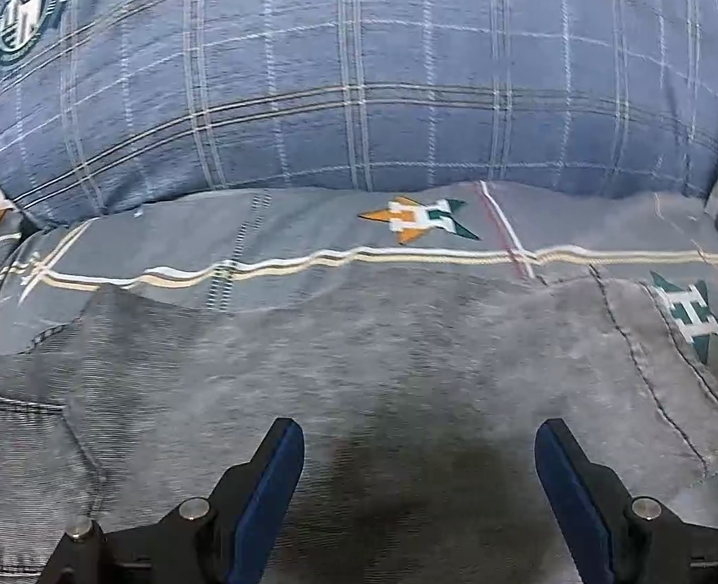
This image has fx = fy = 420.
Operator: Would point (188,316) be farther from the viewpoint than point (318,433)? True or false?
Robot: True
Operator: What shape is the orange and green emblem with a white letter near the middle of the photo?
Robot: It is a five-pointed star.
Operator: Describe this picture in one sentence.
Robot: A gripper with two dark fingers is held over a piece of grey denim-like fabric with stitched seams, which lies on grey patterned cloth beside blue plaid cloth.
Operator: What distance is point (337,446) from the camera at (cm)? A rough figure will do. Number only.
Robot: 19
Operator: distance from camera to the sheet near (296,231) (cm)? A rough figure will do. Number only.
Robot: 34
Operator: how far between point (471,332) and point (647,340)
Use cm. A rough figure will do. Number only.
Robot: 14
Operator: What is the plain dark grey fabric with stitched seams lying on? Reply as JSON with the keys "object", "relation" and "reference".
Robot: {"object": "dark grey fabric with stitched seams", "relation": "on", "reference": "grey patterned cloth"}
